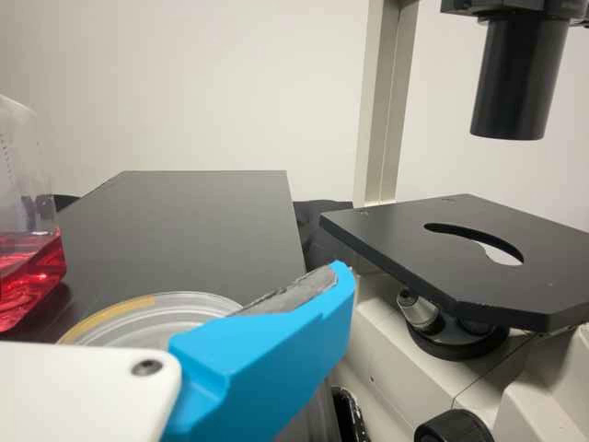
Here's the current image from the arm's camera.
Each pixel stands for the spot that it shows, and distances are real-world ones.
distance the spot at (359,61) to the spot at (374,231): 760 millimeters.
lens-to-spot at (461,110) distance: 977 millimeters.
depth of the spot at (102,208): 437 millimeters.
depth at the spot at (374,231): 314 millimeters.
dist the spot at (155,53) to the spot at (102,208): 624 millimeters.
